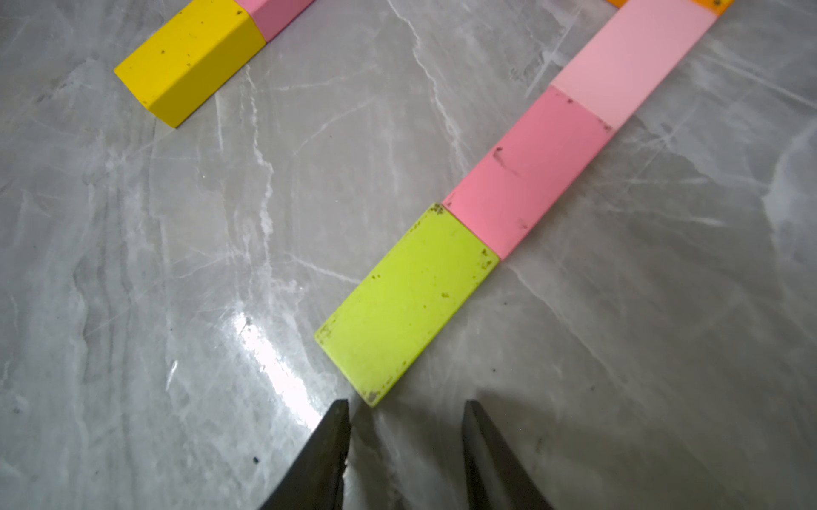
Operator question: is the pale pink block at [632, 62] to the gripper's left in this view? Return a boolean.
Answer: false
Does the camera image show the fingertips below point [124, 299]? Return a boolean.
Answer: true
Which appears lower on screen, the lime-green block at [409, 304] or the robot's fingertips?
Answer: the robot's fingertips
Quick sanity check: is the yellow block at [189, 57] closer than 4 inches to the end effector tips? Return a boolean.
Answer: false
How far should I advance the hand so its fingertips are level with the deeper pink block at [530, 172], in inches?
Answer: 1.6 inches
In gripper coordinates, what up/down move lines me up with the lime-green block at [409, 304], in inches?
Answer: 1.2 inches up
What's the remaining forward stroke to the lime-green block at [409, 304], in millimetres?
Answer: 15 millimetres
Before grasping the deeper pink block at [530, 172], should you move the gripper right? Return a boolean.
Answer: true
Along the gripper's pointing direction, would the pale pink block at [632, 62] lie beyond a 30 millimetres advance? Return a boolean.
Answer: true
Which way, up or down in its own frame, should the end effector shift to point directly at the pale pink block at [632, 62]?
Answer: up
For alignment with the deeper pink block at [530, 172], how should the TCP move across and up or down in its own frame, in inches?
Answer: 1.7 inches to the right and 2.6 inches up
